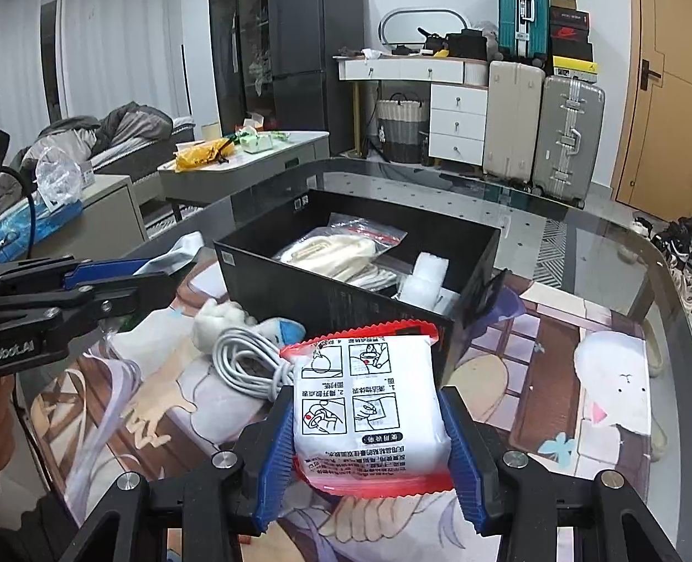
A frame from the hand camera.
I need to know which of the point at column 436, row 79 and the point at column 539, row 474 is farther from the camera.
The point at column 436, row 79.
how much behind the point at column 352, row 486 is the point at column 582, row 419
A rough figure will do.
0.08 m.
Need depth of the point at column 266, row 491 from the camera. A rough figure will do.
0.07 m.
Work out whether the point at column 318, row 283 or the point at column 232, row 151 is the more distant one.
The point at column 232, row 151.
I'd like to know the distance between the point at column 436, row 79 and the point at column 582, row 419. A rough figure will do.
2.00 m.
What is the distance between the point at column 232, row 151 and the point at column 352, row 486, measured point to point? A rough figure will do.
1.36 m.
